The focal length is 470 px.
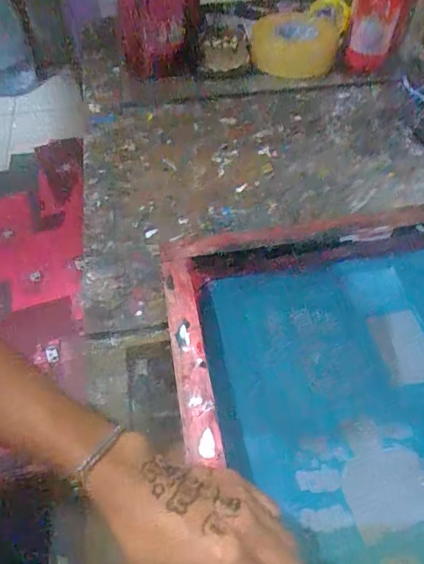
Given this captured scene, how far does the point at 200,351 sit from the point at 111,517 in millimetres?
162

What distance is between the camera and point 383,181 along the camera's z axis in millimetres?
632

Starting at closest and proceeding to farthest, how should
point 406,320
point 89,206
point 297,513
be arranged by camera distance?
point 297,513 → point 406,320 → point 89,206

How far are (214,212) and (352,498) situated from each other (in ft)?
1.158

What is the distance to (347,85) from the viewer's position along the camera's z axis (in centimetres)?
76.4

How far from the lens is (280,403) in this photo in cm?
44.9

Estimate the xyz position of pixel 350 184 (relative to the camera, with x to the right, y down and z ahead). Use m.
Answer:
(0.188, -0.132, 0.627)

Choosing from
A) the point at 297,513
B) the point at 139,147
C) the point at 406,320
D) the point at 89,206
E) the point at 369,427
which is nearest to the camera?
the point at 297,513

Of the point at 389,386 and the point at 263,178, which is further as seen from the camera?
the point at 263,178

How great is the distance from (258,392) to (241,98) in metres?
0.481

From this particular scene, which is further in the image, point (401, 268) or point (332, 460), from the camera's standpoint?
point (401, 268)

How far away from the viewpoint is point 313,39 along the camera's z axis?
0.777 metres

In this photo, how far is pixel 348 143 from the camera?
68.5 centimetres

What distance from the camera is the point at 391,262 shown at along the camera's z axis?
0.531 meters

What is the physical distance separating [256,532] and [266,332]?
0.223 metres

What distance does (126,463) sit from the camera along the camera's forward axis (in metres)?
0.319

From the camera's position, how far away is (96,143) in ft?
2.191

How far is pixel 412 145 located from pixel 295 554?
56.5 cm

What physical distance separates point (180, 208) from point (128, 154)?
4.99 inches

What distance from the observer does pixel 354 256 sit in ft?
1.743

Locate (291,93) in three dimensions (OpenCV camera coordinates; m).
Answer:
(0.129, -0.307, 0.743)

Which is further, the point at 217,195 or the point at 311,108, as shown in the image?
the point at 311,108

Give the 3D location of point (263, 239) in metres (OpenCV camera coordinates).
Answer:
(0.056, -0.047, 0.511)
